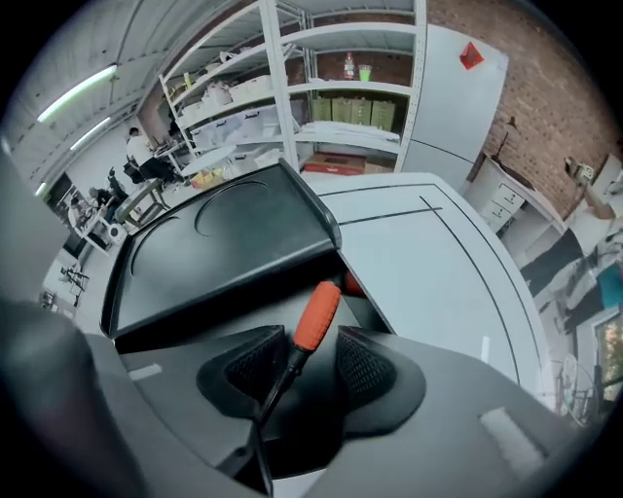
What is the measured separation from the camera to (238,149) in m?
1.458

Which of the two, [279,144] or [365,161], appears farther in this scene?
[279,144]

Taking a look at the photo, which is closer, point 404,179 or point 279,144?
point 404,179

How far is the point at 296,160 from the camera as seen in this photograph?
4.396ft

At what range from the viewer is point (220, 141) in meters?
1.373

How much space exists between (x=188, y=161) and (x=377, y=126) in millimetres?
3974

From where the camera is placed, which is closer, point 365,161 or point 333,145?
point 365,161

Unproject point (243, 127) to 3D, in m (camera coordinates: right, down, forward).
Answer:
(-0.720, -1.339, 1.182)

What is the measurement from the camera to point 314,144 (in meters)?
1.620

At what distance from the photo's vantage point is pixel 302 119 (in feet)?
4.503

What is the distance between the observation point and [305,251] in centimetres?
8.6

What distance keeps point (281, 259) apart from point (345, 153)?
1.975m

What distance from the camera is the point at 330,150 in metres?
1.610

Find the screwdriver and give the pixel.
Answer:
(314, 316)

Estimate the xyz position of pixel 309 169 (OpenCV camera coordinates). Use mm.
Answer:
(-37, -939, 1486)

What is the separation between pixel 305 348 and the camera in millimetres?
81

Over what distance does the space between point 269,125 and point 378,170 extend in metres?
1.130

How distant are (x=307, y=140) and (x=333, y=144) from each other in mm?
599
